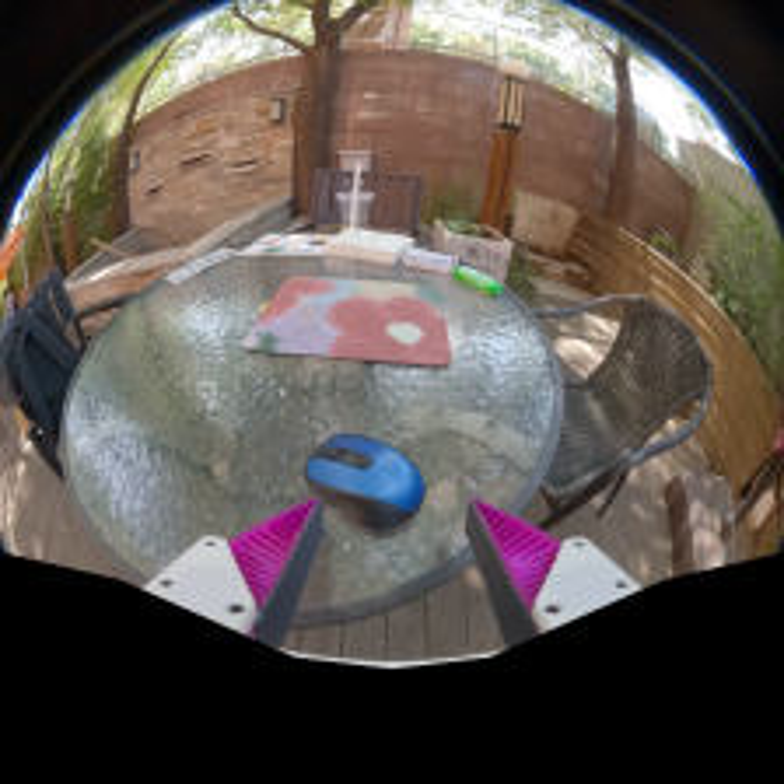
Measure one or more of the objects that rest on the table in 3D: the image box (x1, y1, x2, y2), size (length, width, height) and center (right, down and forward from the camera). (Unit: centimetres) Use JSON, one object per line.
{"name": "blue computer mouse", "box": [304, 434, 427, 532], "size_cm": [8.6, 5.5, 3.0], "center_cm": [-2.0, 6.7, 21.9]}

